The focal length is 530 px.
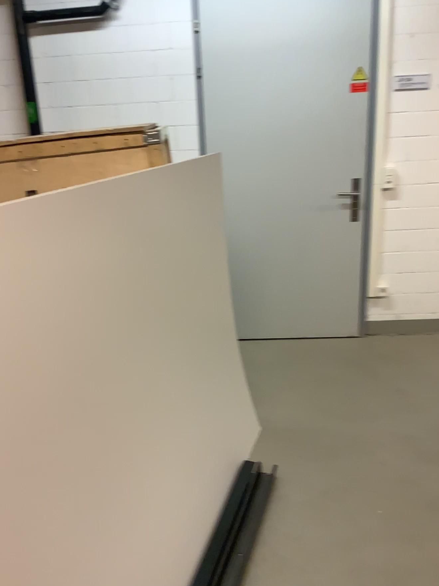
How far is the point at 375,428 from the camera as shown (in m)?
2.68

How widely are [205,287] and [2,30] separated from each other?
2262 millimetres

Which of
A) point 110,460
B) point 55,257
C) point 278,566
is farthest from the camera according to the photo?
point 278,566

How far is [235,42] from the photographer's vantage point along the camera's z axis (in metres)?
3.17

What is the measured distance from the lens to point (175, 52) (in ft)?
10.6

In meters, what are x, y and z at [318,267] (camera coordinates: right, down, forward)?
(0.67, -0.17, 3.61)

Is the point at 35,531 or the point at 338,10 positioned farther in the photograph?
the point at 338,10

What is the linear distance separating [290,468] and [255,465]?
0.52ft

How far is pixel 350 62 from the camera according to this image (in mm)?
3188

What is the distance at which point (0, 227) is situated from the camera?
1186mm

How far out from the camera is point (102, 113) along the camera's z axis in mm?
3345

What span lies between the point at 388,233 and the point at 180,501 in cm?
235

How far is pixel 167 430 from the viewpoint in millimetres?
1892

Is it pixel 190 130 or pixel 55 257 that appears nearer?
pixel 55 257

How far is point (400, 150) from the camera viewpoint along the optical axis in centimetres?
335

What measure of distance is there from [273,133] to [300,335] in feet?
4.57

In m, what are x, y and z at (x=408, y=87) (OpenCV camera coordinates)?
(1.15, -1.25, 3.23)

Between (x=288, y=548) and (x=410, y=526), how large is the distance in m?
0.49

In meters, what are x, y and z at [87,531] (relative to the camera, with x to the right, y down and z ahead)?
(-0.35, 0.64, 1.42)

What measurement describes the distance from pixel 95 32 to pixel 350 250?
2.12 m

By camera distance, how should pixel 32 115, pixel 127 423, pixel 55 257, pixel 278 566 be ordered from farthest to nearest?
pixel 32 115 → pixel 278 566 → pixel 127 423 → pixel 55 257

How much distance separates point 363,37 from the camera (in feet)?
10.3
